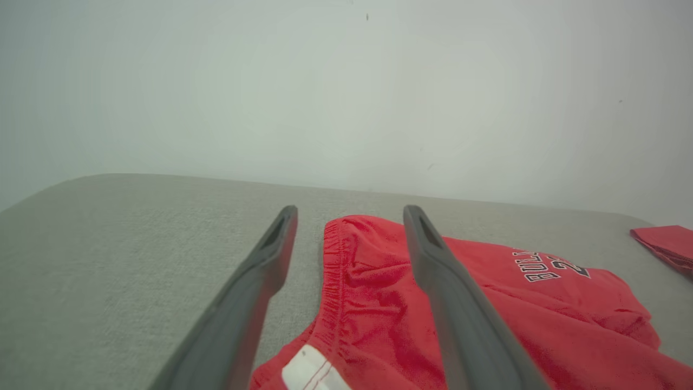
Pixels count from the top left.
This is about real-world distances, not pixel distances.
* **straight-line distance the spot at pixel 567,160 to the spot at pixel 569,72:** 20.3 cm
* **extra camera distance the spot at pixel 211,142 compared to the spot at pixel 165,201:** 18.7 cm
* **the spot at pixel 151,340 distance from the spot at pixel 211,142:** 41.1 cm
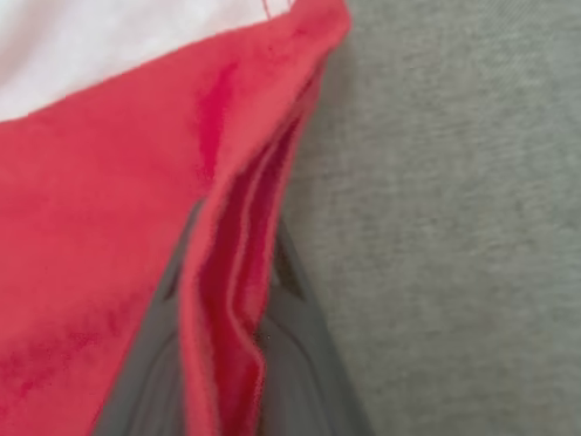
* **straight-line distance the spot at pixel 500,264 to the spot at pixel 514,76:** 4.0 cm
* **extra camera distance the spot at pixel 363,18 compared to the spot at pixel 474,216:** 2.3 cm
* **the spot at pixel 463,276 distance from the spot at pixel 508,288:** 0.8 cm
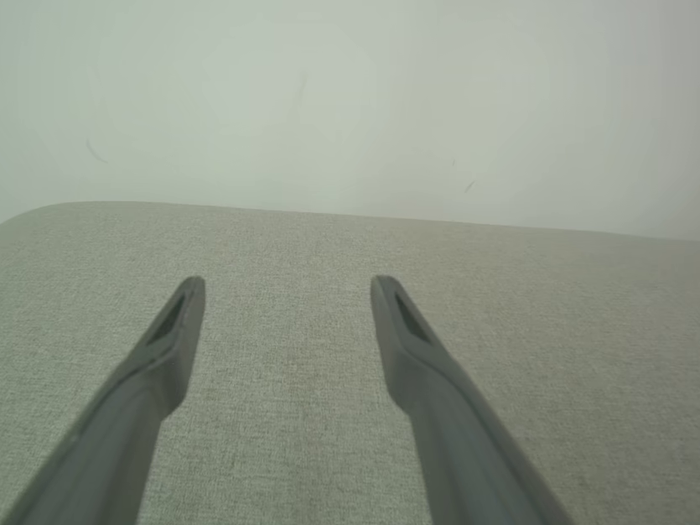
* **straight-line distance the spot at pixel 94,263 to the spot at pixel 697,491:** 42.8 cm
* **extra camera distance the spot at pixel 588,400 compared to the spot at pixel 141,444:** 19.7 cm
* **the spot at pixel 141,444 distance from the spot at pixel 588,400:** 27.2 cm
